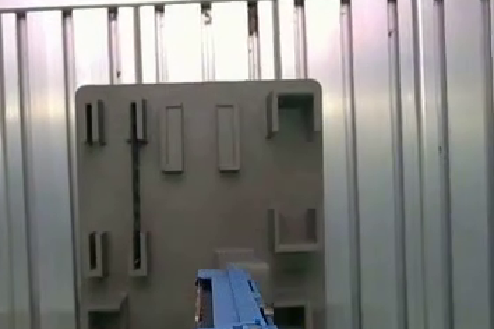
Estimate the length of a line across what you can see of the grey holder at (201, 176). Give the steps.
Real size ≈ 20.5 cm
Edges: (80, 213), (323, 209)
Size in pixels = √((323 − 80)² + (213 − 209)²) = 243 px
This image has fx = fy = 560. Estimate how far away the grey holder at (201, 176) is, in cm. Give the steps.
Distance = focal length × real size / size in pixels = 560 × 20.5 / 243 = 47.2 cm
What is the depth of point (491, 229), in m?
0.473
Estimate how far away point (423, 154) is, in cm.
47.3
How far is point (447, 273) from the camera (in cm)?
47.5
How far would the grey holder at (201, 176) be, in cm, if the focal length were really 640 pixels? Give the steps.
Distance = focal length × real size / size in pixels = 640 × 20.5 / 243 = 54.0 cm
